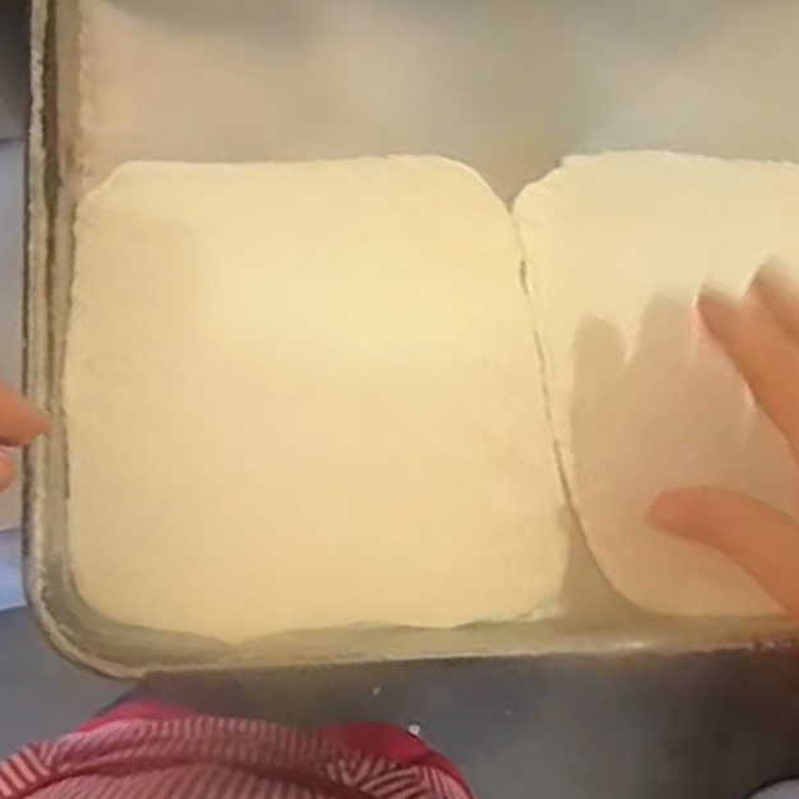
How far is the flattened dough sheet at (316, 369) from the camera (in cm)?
36.4
